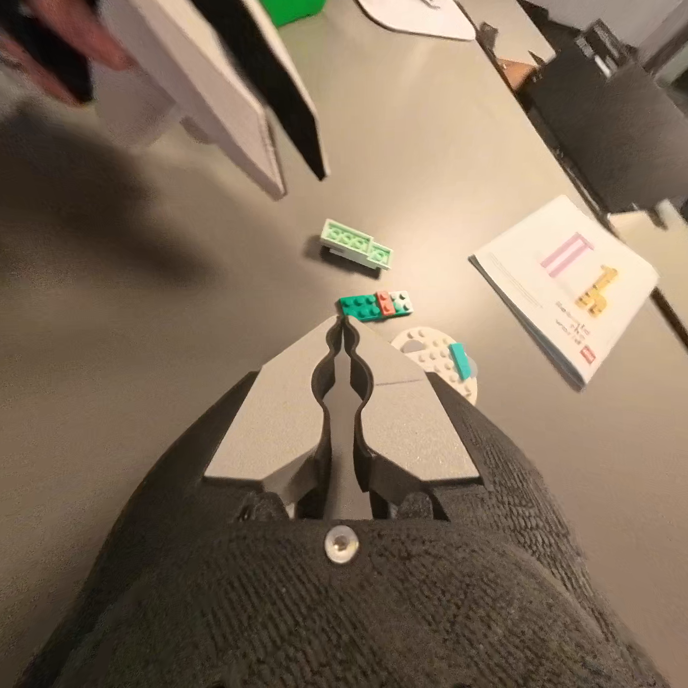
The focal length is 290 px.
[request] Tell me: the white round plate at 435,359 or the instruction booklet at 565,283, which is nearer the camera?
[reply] the white round plate
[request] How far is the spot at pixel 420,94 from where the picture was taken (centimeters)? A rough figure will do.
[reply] roughly 29 centimeters
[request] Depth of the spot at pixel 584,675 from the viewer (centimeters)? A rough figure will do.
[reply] roughly 4 centimeters
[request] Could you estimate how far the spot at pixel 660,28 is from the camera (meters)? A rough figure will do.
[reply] roughly 3.15 meters
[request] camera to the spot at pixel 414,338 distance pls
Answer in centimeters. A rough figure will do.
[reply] roughly 18 centimeters
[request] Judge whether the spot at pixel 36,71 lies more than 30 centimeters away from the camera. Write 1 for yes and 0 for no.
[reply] 0
